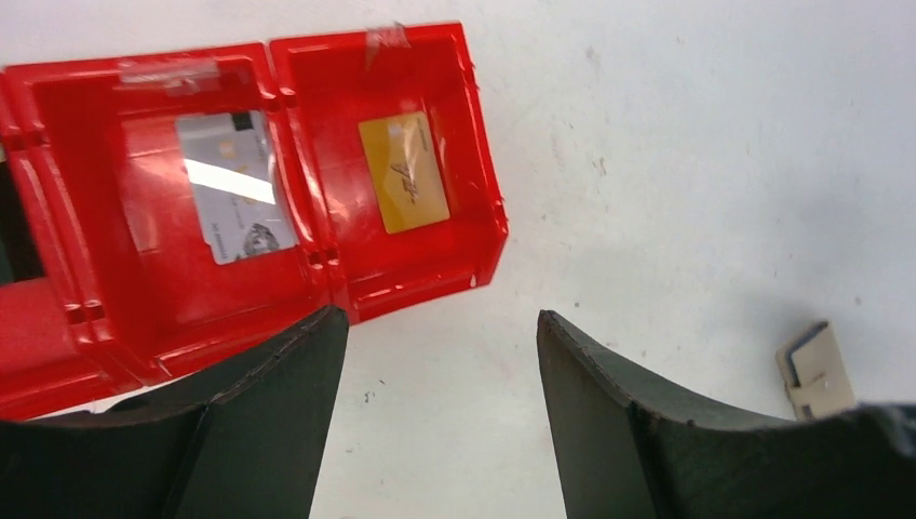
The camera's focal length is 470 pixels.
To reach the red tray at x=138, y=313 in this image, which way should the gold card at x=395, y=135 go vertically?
down

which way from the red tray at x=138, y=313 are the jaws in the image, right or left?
right

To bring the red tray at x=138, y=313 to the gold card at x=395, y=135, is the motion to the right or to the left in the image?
right

